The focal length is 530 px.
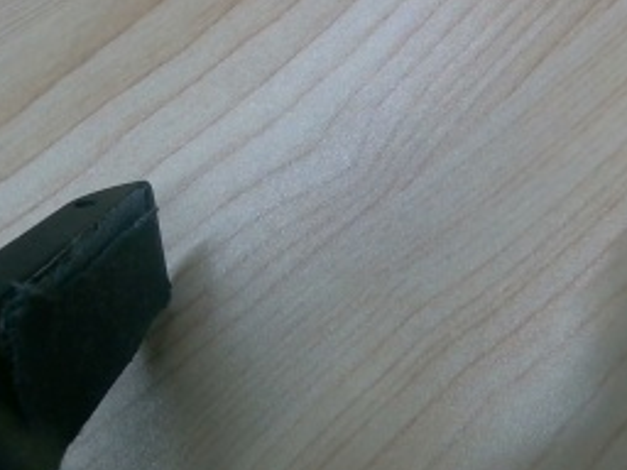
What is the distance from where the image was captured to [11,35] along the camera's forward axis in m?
0.126

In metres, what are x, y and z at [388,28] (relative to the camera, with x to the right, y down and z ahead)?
(0.017, -0.046, 0.116)

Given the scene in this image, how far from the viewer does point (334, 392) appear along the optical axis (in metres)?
0.093

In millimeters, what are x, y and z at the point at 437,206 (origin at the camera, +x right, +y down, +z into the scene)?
(24, -5, 101)

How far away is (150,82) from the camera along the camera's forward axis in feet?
0.387

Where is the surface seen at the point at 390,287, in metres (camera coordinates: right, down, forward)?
(0.014, 0.010, 0.098)

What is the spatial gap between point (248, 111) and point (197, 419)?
0.198 feet

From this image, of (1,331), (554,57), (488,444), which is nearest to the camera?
(1,331)

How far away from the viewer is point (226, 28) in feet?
0.396

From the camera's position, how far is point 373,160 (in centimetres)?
10.6

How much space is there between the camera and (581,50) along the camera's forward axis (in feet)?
0.357

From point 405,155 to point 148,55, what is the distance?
0.061 meters

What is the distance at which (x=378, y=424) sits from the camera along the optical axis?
0.297ft

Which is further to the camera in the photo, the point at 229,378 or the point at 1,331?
the point at 229,378

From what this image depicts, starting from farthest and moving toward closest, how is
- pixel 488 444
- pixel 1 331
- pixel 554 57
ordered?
pixel 554 57 → pixel 488 444 → pixel 1 331

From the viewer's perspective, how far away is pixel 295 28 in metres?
0.119

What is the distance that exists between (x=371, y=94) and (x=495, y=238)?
0.040 m

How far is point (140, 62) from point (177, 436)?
7.8cm

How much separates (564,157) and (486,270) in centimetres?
2.9

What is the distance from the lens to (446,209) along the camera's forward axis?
0.331 ft

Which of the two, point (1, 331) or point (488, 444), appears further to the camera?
point (488, 444)

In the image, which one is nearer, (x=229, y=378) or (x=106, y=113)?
(x=229, y=378)

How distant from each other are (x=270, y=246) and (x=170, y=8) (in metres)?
0.063
